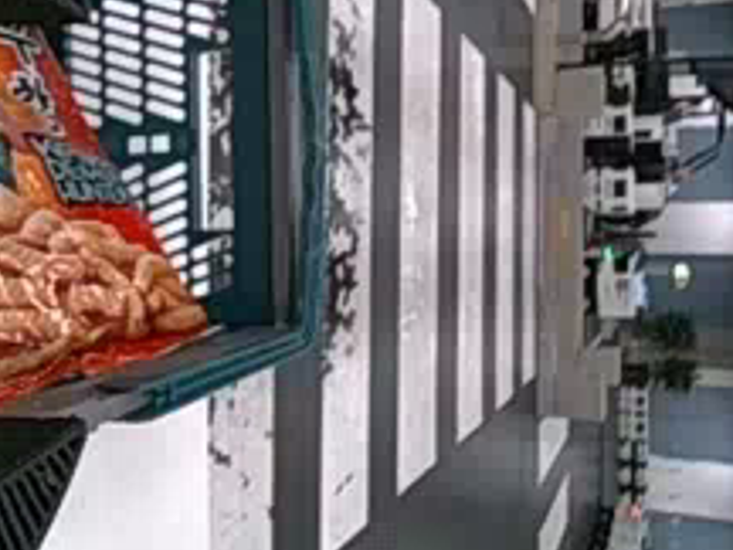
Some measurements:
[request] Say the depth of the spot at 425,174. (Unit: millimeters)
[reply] about 3434 mm
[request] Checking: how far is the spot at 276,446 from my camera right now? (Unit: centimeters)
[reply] about 219.1 cm
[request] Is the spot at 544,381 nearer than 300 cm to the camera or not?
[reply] no
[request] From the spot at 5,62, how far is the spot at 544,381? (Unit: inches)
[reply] about 257.6 in
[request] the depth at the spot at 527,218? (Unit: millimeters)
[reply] about 5931 mm
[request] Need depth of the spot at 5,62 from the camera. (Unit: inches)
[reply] about 10.9 in
